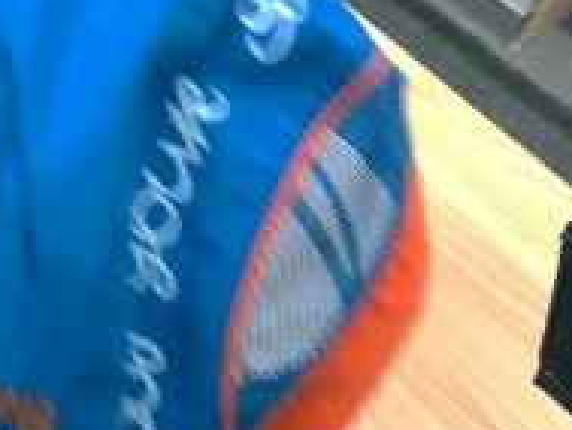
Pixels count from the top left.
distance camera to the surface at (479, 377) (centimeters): 40
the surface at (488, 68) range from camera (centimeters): 154
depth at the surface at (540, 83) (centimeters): 154
